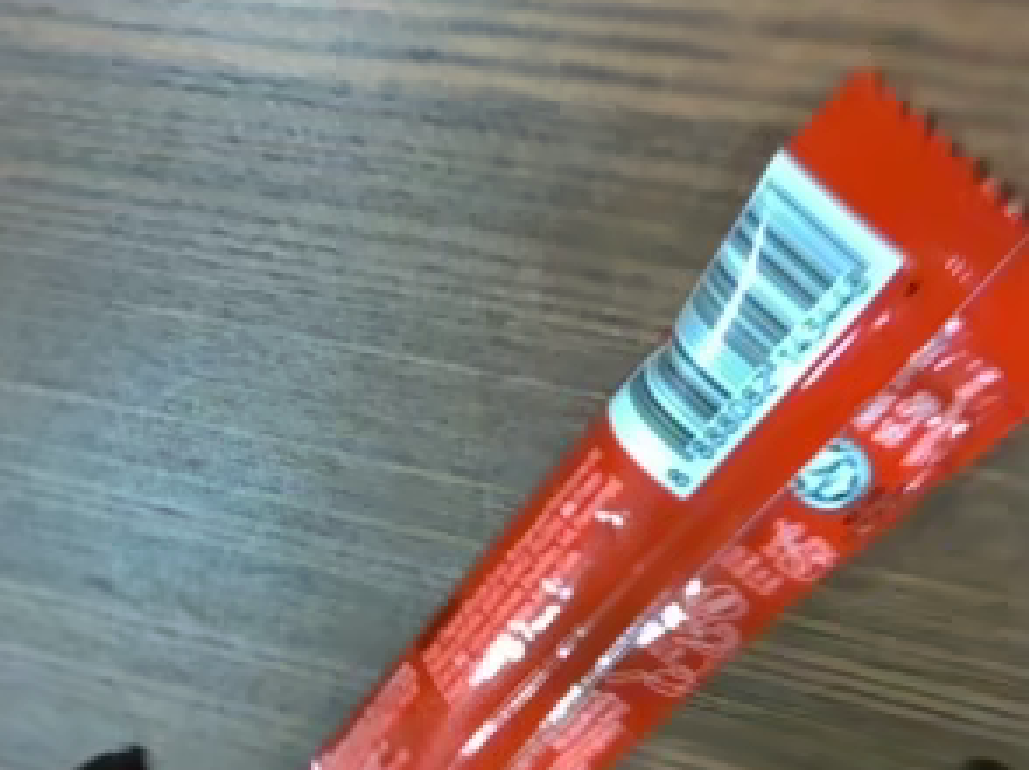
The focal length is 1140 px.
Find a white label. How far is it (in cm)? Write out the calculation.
Pixel: (796, 274)
Edges: (631, 451), (842, 208)
Apparent span = sqrt((842 - 631)**2 + (451 - 208)**2) = 322 px
True span ~ 3.4 cm
Distance from the camera = focal length * true span / apparent span = 1140 * 3.4 / 322 = 12.0 cm
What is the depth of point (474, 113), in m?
0.119
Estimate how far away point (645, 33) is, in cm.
11.1
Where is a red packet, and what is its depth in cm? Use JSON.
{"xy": [890, 323], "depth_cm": 11.0}
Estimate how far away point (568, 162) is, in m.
0.118
